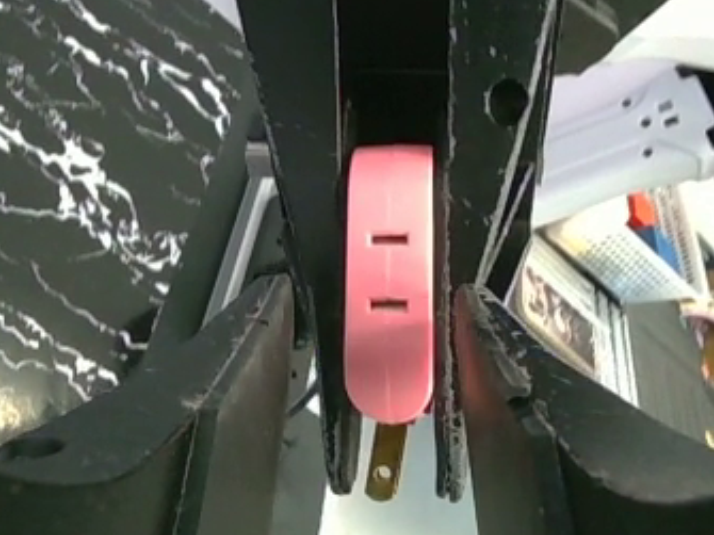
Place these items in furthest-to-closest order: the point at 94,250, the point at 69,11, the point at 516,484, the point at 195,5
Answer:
the point at 195,5, the point at 69,11, the point at 94,250, the point at 516,484

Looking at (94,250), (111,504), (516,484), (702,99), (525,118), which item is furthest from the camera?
(94,250)

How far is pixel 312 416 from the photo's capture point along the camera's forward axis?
61.5cm

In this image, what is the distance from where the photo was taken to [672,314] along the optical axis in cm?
348.6

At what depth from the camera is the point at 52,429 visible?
0.273 ft

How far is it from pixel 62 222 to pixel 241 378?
0.460 m

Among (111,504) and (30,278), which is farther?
(30,278)

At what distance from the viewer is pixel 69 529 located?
50mm

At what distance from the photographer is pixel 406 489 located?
664mm

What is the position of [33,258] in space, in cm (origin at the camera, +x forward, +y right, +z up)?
(50.4, -19.4, 0.6)

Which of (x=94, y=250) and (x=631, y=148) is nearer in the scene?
(x=631, y=148)

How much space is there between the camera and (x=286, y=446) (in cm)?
58.5

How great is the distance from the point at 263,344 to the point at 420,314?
0.049 meters

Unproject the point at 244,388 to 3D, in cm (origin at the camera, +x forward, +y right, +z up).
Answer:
(10.5, -1.4, -1.5)

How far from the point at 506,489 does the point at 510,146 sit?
0.275 feet

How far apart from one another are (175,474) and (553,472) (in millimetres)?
32

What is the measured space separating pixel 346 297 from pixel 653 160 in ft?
1.235

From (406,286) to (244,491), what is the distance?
0.063 m

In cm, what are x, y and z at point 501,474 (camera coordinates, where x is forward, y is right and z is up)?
(9.8, 1.7, -2.4)

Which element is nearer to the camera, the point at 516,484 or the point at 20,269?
the point at 516,484

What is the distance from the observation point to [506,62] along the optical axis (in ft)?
0.510

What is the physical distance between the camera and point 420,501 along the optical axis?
0.670 metres

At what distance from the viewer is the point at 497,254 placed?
17.4 cm
